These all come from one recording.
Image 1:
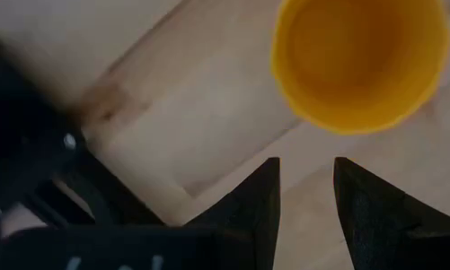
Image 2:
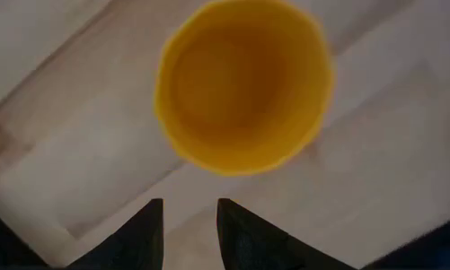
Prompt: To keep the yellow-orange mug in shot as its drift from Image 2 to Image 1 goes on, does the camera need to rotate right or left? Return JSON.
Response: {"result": "right"}

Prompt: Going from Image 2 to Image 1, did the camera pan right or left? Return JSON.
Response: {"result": "left"}

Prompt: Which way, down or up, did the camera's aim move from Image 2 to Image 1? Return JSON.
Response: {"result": "down"}

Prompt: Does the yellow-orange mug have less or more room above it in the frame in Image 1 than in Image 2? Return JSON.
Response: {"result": "less"}

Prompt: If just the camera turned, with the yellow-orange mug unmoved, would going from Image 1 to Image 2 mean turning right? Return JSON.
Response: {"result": "yes"}

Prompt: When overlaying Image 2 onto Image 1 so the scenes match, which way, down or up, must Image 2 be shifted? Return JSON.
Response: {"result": "up"}

